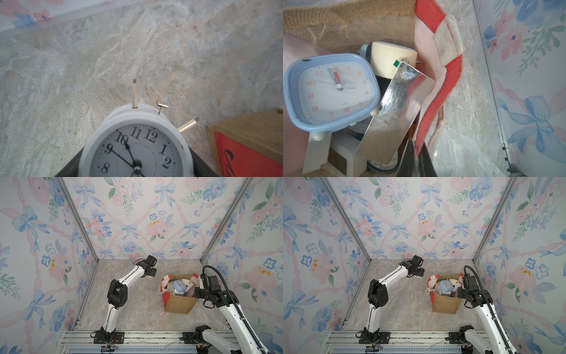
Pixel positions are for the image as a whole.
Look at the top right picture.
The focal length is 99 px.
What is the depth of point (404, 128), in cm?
18.2
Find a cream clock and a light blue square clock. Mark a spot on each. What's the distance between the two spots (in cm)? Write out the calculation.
Cream clock: pixel (390, 56), depth ≈ 16.2 cm
Light blue square clock: pixel (328, 91), depth ≈ 12.5 cm
Offset in the image plane ≈ 8.5 cm
Depth offset = 16.2 − 12.5 = 3.7 cm
Distance = √(offset in the image plane² + depth offset²) = √(8.5² + 3.7²) = 9.3 cm
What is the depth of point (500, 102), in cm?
36.8
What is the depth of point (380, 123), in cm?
17.1
